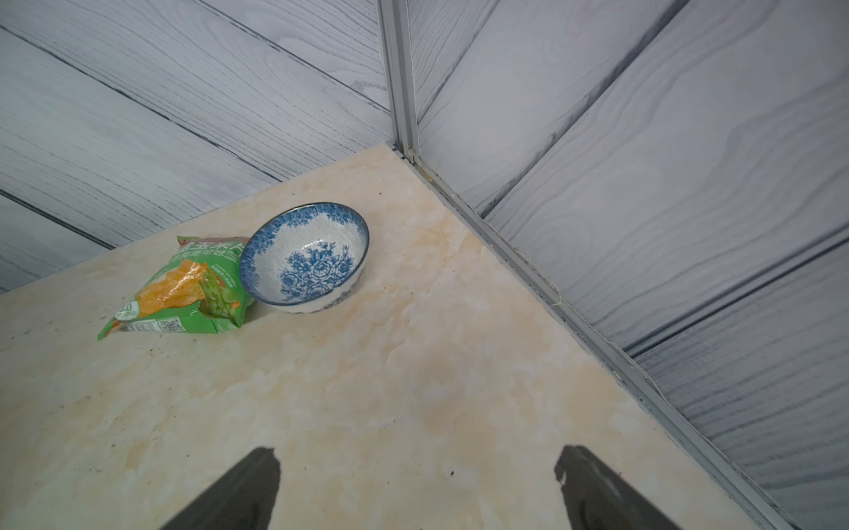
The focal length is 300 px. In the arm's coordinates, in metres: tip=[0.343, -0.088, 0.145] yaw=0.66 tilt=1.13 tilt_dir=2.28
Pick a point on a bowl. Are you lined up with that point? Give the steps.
Bowl: pixel (306, 256)
Going straight down, the gripper lands at: (438, 493)
Error right in the image ≈ -0.133 m
Error up in the image ≈ 0.192 m
Image right, in the arm's axes = (cos(yaw), sin(yaw)) = (cos(0.66), sin(0.66)) = (0.790, 0.613)
Image up, in the arm's axes = (-sin(yaw), cos(yaw)) = (-0.613, 0.790)
Move = error right * image right + error up * image up = -0.133 * (0.790, 0.613) + 0.192 * (-0.613, 0.790) = (-0.223, 0.070) m
New position = tip + move = (0.343, -0.088) + (-0.223, 0.070) = (0.120, -0.018) m
Distance to move = sqrt((-0.223)^2 + 0.070^2) = 0.234 m
Lined up (within 0.02 m)? 0.234 >= 0.02, so no
